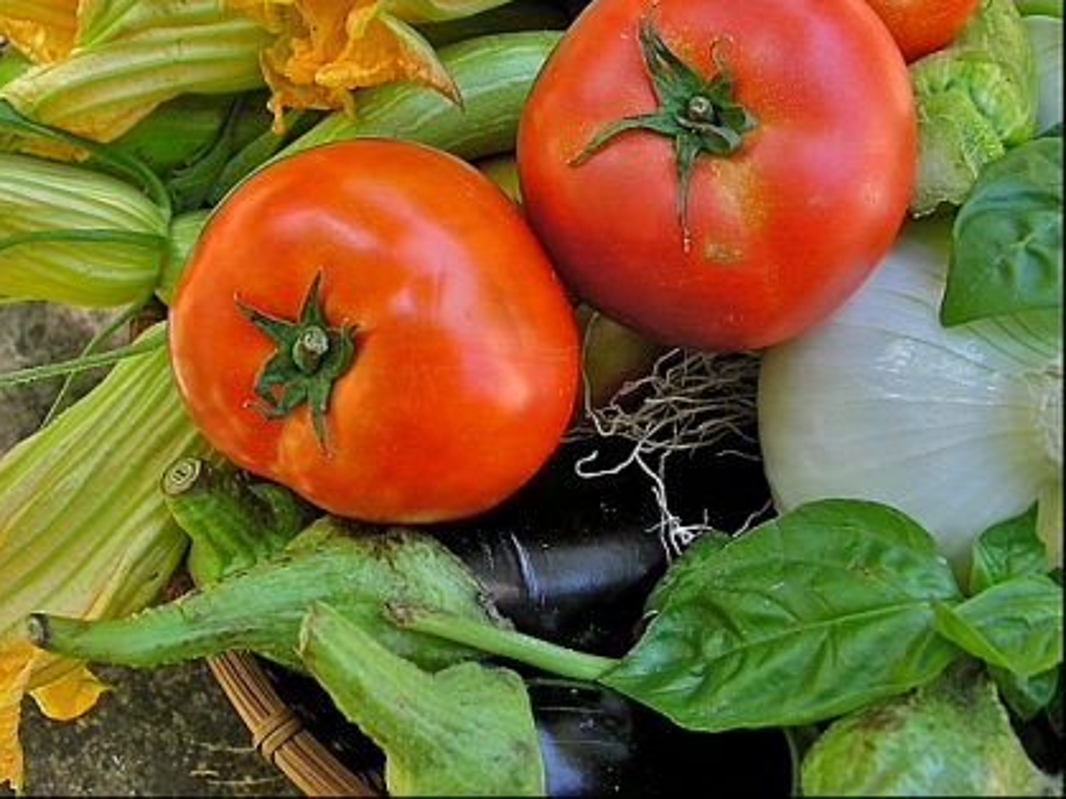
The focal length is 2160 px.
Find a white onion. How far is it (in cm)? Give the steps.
Position in the image: (919, 405)
Endpoints: (764, 352), (1059, 454)
Size in the image = √((1059 − 764)² + (454 − 352)²) = 312 px
Real size ≈ 6.3 cm
Distance from the camera = focal length × real size / size in the image = 2160 × 6.3 / 312 = 43.6 cm
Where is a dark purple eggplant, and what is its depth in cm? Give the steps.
Position in the image: (599, 535)
Endpoints: (484, 586), (759, 464)
Size in the image = √((759 − 484)² + (586 − 464)²) = 301 px
Real size ≈ 6.4 cm
Distance from the camera = focal length × real size / size in the image = 2160 × 6.4 / 301 = 45.9 cm
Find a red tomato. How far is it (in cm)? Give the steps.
Position in the image: (387, 321)
Endpoints: (199, 235), (560, 433)
Size in the image = √((560 − 199)² + (433 − 235)²) = 412 px
Real size ≈ 8.1 cm
Distance from the camera = focal length × real size / size in the image = 2160 × 8.1 / 412 = 42.5 cm
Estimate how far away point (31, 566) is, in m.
0.484
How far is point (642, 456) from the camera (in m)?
0.480
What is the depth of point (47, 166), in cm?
50.7
